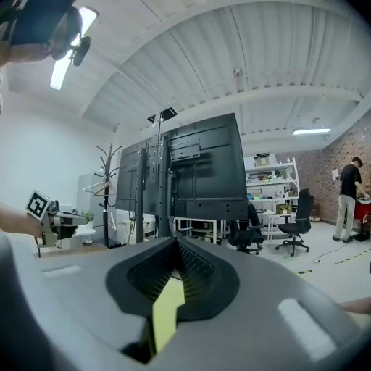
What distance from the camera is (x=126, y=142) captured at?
231.9cm

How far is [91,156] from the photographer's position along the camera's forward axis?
177.4 cm

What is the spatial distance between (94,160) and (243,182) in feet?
8.537

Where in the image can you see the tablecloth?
(166,313)

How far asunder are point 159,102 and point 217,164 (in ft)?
6.500

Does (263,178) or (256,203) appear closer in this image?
(263,178)

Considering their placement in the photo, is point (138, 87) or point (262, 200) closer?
point (138, 87)

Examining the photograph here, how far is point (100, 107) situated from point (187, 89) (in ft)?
5.829

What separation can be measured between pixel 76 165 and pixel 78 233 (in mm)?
1593

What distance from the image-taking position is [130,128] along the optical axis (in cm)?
242.8

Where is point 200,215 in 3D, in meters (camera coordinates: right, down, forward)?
(0.089, 0.170, 0.609)

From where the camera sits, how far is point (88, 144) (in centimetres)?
170.4

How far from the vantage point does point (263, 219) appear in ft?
10.109

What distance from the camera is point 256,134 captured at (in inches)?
105.23

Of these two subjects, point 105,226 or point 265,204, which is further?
point 265,204

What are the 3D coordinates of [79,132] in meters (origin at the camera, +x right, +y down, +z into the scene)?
(-2.147, -1.111, 1.531)

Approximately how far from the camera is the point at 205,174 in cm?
65.7

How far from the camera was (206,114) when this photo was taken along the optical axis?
2.079 m
